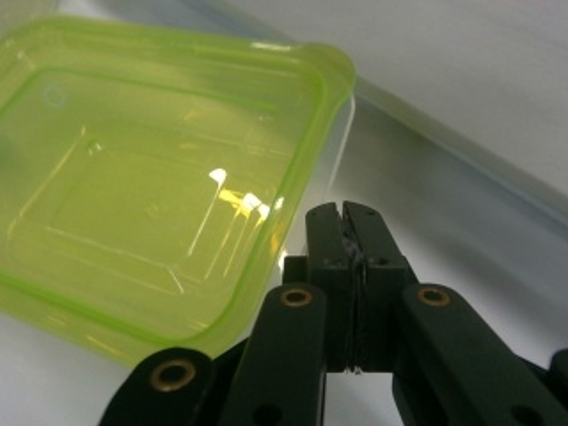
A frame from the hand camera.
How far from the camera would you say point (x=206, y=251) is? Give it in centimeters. 15.6 cm
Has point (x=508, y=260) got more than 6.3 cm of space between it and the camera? yes
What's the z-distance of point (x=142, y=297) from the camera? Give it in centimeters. 14.9 cm
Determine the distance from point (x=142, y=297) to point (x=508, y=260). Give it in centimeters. 13.6 cm
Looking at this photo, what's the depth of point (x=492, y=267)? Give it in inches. 5.3 in
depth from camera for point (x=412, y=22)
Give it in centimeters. 17.8 cm
